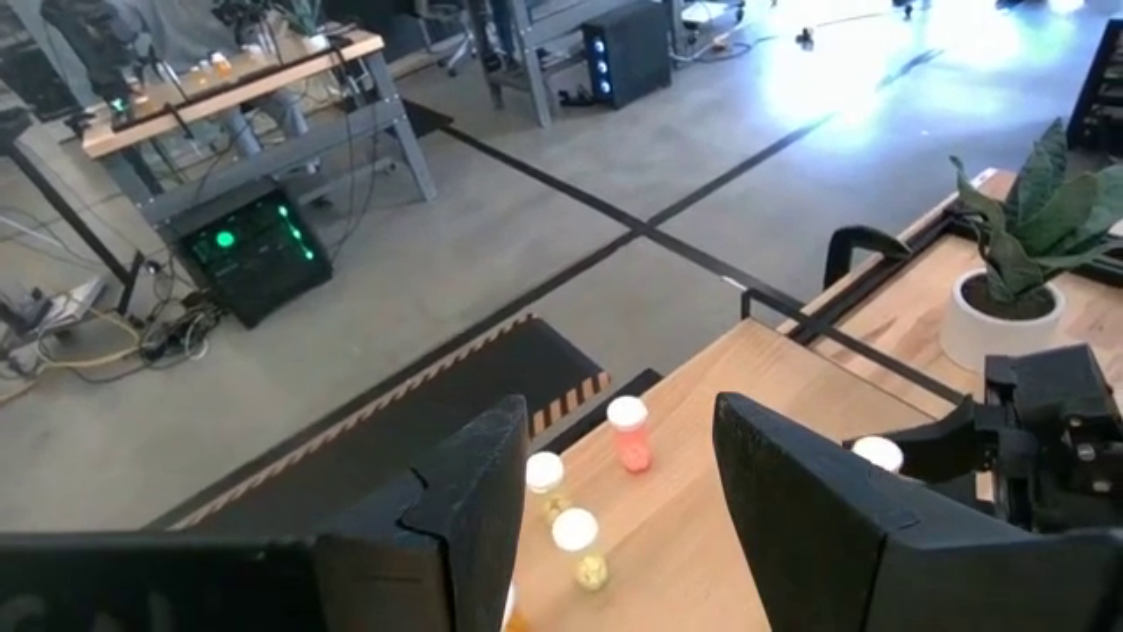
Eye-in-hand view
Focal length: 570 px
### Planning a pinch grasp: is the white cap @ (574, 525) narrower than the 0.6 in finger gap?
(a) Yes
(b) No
b

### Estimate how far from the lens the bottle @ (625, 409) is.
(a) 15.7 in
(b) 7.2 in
a

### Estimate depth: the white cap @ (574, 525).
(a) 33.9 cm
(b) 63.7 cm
a

